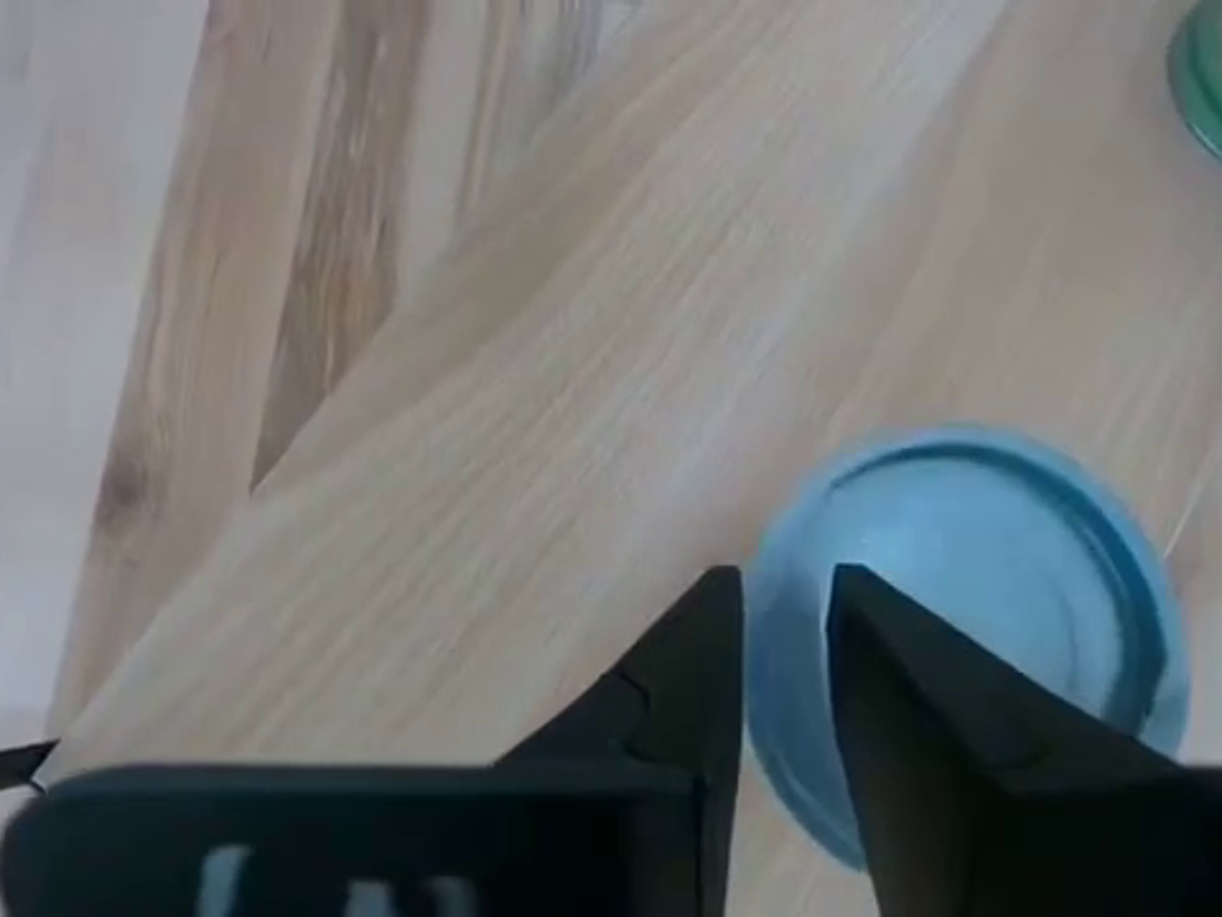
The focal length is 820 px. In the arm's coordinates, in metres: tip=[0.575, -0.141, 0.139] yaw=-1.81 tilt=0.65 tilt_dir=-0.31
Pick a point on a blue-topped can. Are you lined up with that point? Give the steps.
Blue-topped can: pixel (1001, 599)
Going straight down, the gripper lands at: (790, 602)
Error right in the picture ≈ 0.030 m
Error up in the picture ≈ 0.001 m
Picture right, in the arm's axes = (cos(yaw), sin(yaw)) = (cos(-1.81), sin(-1.81)) = (-0.237, -0.972)
Picture up, in the arm's axes = (-sin(yaw), cos(yaw)) = (0.972, -0.237)
Move = error right × picture right + error up × picture up = 0.030 × (-0.237, -0.972) + 0.001 × (0.972, -0.237) = (-0.006, -0.029) m
Target = tip + move = (0.575, -0.141) + (-0.006, -0.029) = (0.569, -0.170) m
Distance to move = √((-0.006)² + (-0.029)²) = 0.030 m
Lined up (within 0.02 m)? 0.030 ≥ 0.02, so no
